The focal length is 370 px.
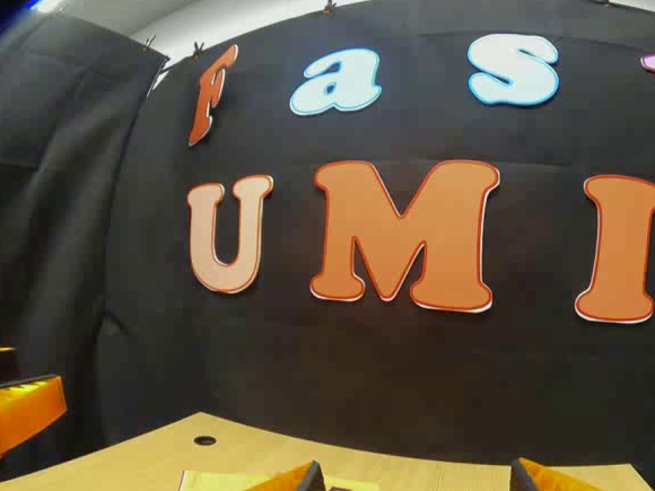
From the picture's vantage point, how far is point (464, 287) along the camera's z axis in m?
0.59

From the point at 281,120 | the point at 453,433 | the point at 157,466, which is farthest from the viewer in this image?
the point at 281,120

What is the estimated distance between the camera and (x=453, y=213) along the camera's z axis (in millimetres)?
603

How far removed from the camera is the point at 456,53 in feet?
2.05

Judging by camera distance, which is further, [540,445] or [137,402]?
[137,402]

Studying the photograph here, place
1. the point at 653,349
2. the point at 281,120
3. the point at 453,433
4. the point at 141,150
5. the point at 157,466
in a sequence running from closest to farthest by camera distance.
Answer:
the point at 653,349 < the point at 157,466 < the point at 453,433 < the point at 281,120 < the point at 141,150

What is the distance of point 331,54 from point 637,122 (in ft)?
2.20

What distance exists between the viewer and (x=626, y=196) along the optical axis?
0.47 meters

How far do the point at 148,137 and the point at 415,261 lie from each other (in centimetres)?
88.0

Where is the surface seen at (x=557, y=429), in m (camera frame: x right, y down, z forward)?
(0.422, 0.385, 0.496)

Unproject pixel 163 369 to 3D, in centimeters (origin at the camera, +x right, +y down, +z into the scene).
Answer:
(-47.1, 35.1, 87.5)

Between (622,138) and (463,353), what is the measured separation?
1.827 feet

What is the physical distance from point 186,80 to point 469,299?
1.08 m

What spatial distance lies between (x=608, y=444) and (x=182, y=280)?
104.9cm

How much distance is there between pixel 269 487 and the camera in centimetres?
11.0

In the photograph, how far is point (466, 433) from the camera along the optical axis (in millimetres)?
573

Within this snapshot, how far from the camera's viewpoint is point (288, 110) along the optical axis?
78.8 centimetres

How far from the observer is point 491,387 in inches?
22.12

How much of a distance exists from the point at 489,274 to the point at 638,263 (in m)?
0.28

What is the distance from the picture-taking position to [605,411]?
0.46m

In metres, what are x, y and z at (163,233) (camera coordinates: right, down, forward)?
(-0.434, -0.054, 0.888)

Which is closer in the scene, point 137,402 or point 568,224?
point 568,224

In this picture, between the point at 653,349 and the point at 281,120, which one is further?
the point at 281,120
